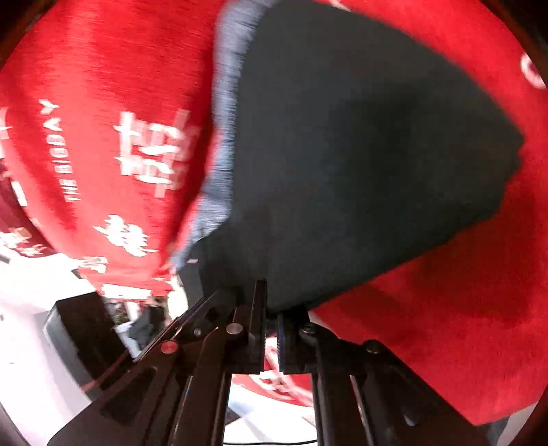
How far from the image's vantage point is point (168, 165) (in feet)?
1.06

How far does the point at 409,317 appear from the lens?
0.319 ft

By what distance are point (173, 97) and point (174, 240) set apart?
0.49 meters

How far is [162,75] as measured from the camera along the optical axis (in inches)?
7.19

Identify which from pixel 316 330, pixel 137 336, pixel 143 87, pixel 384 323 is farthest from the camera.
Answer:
pixel 137 336

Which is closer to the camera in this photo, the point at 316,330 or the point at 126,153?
the point at 316,330

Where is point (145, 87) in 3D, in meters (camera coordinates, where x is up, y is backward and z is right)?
(0.191, -0.191, -0.162)

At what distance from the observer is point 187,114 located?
253mm

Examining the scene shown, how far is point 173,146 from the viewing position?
291mm

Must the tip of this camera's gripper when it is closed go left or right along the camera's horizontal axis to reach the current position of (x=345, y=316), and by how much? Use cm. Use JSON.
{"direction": "right", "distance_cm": 5.2}

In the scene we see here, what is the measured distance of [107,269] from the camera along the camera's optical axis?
0.79 meters

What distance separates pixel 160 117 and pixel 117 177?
177 millimetres

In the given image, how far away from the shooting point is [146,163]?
0.31 metres

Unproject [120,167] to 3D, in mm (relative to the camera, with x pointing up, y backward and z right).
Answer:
(123, -307, -277)

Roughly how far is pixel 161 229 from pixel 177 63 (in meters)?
0.41

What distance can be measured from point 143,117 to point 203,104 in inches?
3.62

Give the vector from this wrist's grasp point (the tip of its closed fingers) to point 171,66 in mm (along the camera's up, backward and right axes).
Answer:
(241, -45, -121)

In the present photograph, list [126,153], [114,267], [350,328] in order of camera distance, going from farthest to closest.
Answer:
[114,267], [126,153], [350,328]

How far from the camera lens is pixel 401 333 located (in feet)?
0.33

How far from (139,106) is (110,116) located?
57 mm

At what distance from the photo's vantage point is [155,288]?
1104 mm

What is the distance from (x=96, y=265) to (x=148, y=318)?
29.24 inches

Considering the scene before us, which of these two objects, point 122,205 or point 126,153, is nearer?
point 126,153

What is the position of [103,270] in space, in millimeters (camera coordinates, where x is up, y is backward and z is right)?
(-183, -801, -822)

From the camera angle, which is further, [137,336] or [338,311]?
[137,336]

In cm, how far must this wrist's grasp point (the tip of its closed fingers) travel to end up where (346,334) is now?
6.6

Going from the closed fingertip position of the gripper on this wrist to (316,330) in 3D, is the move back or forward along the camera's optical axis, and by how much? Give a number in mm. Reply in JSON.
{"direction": "back", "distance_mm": 47}
